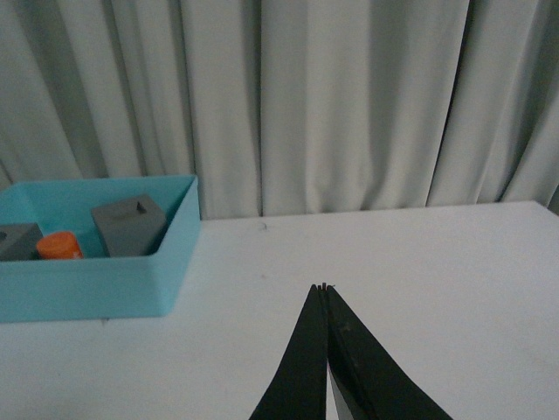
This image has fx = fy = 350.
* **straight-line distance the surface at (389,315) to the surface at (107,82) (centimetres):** 53.3
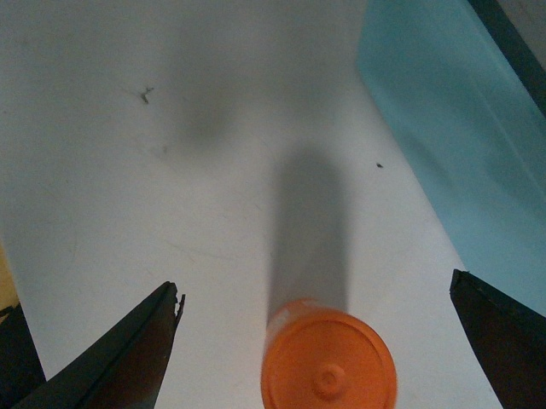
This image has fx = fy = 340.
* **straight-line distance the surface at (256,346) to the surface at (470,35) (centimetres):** 16.6
